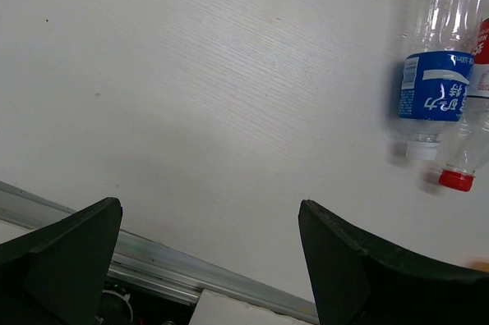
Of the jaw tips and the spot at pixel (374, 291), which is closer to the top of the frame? The jaw tips.
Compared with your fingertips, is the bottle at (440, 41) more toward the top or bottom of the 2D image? Top.
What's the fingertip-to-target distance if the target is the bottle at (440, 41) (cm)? 38.9 cm.
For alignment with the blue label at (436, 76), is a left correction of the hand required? No.
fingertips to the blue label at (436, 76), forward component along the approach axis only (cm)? 19.7 cm.
